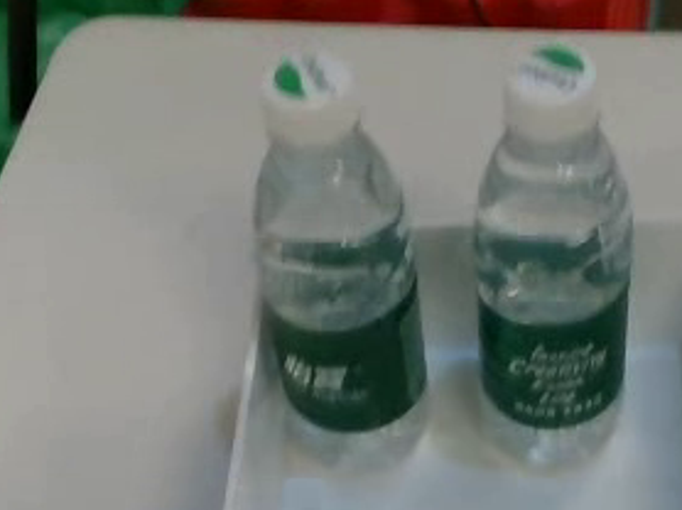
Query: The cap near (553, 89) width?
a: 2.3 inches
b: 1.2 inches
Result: b
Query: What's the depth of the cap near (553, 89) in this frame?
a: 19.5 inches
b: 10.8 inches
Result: a
